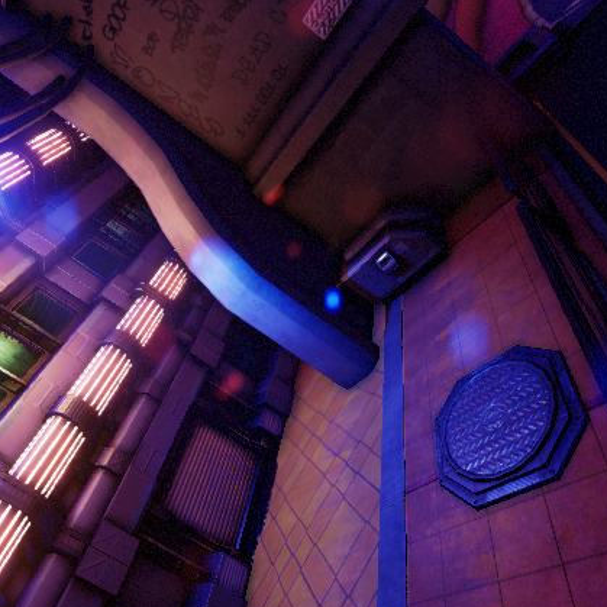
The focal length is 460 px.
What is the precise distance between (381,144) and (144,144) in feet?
17.0

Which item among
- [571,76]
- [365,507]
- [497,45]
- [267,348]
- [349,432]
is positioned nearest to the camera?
[365,507]

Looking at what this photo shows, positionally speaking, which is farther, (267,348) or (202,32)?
(267,348)

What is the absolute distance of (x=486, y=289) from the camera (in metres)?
8.17

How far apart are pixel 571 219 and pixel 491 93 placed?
352 cm

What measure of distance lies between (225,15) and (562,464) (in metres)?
9.91

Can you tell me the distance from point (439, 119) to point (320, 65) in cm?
275

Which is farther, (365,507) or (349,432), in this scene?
(349,432)

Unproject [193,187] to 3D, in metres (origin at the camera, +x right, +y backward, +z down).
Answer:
(-2.32, -9.30, -2.42)

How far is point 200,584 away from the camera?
846cm

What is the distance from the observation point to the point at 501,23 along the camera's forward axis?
54.9 ft

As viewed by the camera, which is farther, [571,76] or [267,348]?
[267,348]

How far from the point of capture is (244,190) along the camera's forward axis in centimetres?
1098

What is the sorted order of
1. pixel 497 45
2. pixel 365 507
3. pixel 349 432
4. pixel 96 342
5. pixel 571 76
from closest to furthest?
1. pixel 365 507
2. pixel 349 432
3. pixel 96 342
4. pixel 571 76
5. pixel 497 45

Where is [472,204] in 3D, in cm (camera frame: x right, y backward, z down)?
(358, -1034, -216)

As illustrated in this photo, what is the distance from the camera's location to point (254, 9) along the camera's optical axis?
9342mm

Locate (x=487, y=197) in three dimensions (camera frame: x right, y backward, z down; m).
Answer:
(3.75, -9.99, -2.23)

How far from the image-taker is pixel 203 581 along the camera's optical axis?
8.65 meters

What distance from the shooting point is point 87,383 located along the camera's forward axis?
8.44m

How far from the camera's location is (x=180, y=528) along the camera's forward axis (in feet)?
29.6

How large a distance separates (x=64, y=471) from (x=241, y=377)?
208 inches

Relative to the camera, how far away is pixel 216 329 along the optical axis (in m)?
12.1

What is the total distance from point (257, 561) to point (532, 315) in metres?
6.61
